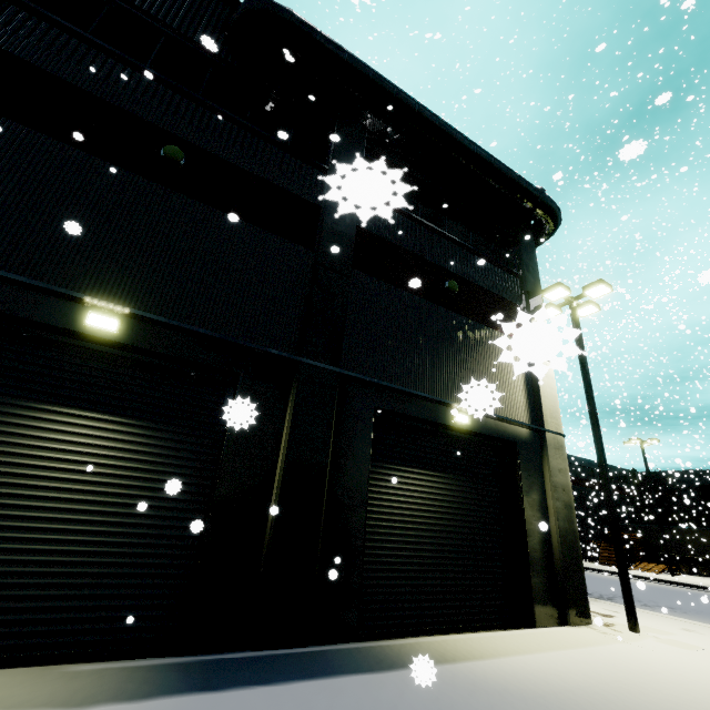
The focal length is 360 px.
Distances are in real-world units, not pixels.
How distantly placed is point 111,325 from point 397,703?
678cm

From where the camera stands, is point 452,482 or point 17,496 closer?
point 17,496

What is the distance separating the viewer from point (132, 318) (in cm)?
627

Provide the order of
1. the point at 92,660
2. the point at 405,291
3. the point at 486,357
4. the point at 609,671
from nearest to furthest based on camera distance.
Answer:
1. the point at 92,660
2. the point at 609,671
3. the point at 405,291
4. the point at 486,357

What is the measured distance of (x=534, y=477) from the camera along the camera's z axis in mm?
10188

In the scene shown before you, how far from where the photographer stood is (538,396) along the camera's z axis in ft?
36.9

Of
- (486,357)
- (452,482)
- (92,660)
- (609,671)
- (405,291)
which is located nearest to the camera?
(92,660)

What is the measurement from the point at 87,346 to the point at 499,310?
11273 millimetres

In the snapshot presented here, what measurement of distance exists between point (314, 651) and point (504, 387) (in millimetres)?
8207

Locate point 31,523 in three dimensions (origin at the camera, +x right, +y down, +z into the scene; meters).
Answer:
(-4.63, 2.40, 5.08)

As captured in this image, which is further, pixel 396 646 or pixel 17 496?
pixel 396 646

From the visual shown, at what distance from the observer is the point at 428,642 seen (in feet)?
21.6

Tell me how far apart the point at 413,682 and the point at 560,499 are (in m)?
7.30

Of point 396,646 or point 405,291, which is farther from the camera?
point 405,291

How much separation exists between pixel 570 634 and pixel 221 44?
670 inches

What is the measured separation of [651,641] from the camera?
26.8ft

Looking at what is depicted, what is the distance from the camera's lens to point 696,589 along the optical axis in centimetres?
2133

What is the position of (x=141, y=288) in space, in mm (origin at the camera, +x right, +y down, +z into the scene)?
(-3915, -1210, 6508)

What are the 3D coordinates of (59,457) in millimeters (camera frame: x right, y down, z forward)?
(-4541, 1576, 5453)

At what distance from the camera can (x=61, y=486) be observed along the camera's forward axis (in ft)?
17.6

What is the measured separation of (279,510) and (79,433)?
3.46 meters

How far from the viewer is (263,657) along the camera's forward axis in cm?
527

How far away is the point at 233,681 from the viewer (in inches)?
176
